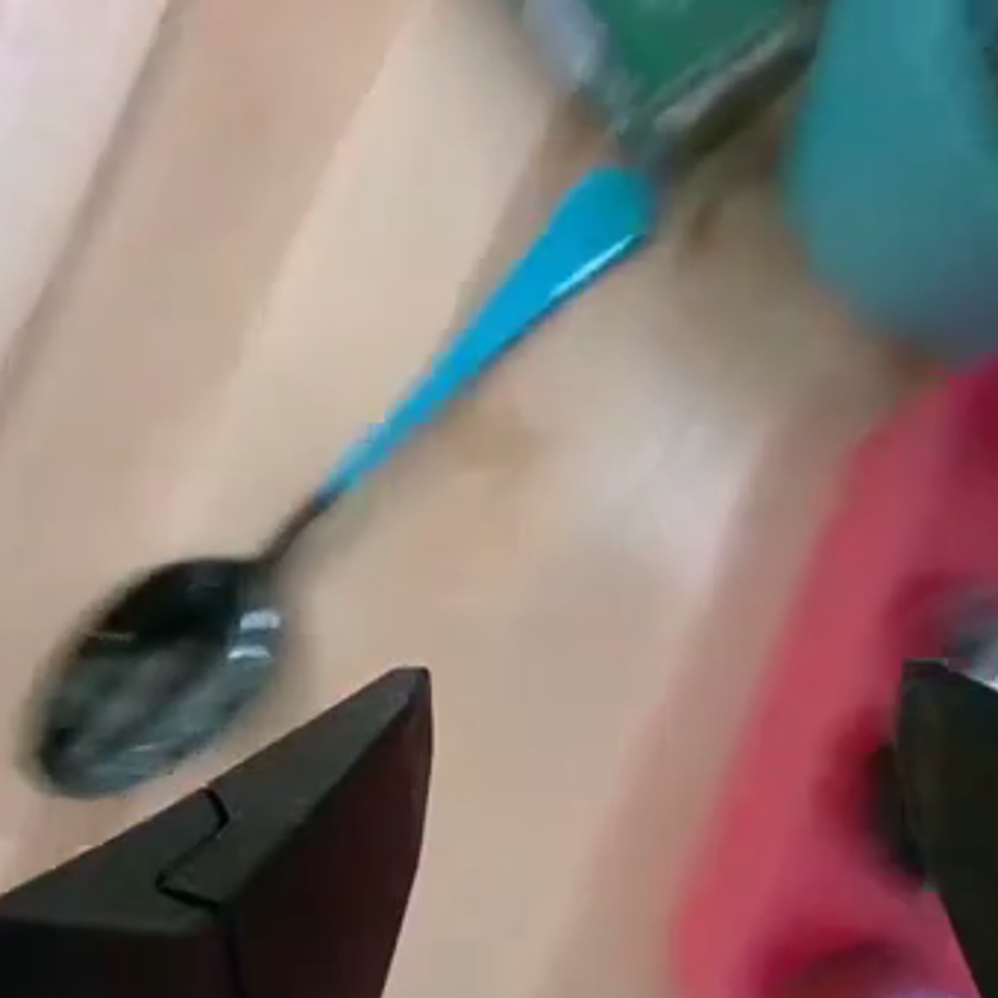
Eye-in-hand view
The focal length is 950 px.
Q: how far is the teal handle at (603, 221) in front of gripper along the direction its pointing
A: 15.8 cm along the approach axis.
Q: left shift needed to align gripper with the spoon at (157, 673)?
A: Yes
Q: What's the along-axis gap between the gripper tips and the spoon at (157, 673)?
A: Looks like 9.6 cm.
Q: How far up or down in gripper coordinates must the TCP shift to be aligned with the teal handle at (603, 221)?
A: It's 4.8 cm up in the gripper's frame.
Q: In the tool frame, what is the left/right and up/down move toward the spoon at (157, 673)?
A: Move 10.7 cm left and 4.8 cm down.
